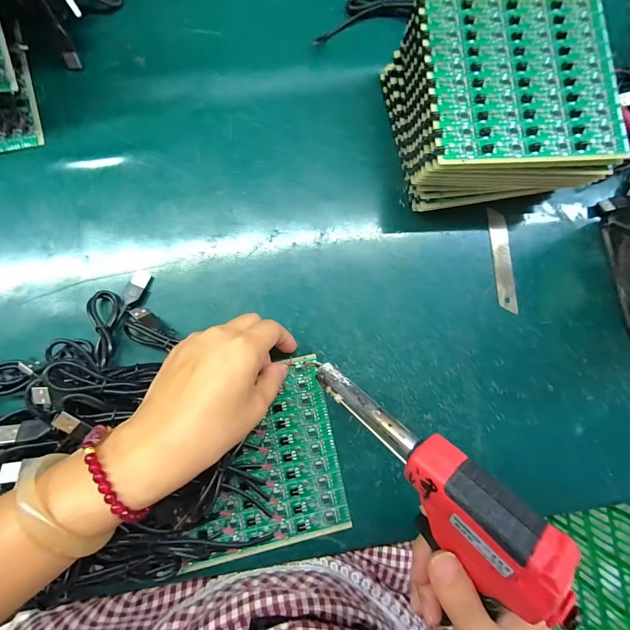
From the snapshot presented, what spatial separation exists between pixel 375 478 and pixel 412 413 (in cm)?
6.3

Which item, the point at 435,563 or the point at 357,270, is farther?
the point at 357,270

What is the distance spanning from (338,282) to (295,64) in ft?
0.70

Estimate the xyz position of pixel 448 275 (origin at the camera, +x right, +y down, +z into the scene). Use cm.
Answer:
(12.3, -3.7, 31.3)

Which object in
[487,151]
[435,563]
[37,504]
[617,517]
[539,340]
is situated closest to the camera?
[37,504]

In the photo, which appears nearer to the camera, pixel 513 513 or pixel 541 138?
pixel 513 513

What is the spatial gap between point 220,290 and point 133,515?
6.85 inches

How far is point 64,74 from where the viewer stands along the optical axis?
0.969ft

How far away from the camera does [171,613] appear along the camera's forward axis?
1.004 ft

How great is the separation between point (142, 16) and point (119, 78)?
2.75 inches

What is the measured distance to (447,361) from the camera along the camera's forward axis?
302 mm

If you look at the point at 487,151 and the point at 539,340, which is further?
the point at 539,340

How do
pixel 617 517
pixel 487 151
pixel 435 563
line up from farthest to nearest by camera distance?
pixel 617 517 > pixel 487 151 > pixel 435 563

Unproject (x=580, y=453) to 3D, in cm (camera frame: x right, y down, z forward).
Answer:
(23.6, 12.4, 30.3)

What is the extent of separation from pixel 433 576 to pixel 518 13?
1.335ft

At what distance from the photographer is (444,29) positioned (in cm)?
26.1

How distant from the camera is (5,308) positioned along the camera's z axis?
0.27 meters

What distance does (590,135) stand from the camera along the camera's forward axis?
26.2 cm

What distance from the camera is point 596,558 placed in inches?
30.48

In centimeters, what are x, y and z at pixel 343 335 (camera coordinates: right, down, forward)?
(2.5, 1.8, 29.5)

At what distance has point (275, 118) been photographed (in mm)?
310

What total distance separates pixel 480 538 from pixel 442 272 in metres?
0.21

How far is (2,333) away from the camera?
0.870 ft
